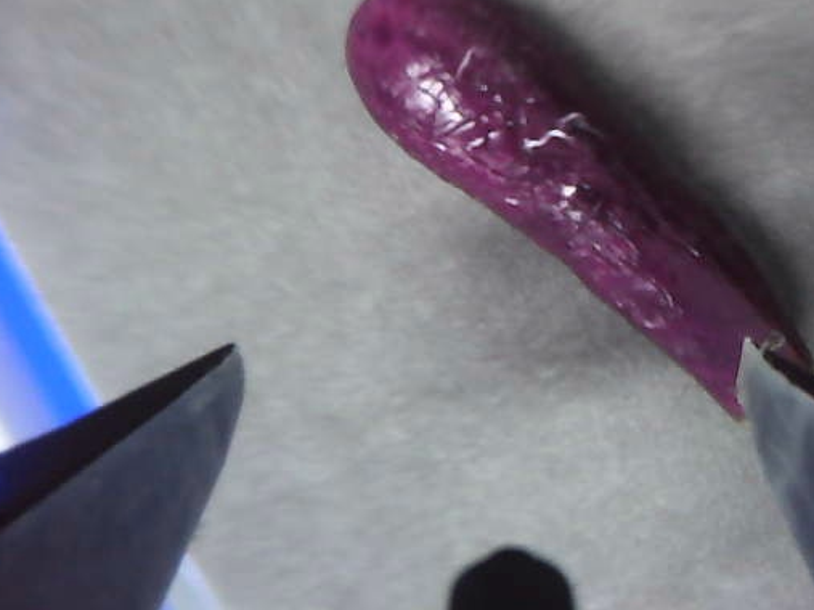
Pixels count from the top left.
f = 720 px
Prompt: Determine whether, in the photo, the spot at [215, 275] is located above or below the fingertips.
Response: Above.

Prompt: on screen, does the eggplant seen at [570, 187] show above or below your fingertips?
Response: Above.

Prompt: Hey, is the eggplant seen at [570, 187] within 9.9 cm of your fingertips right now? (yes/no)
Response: Yes.

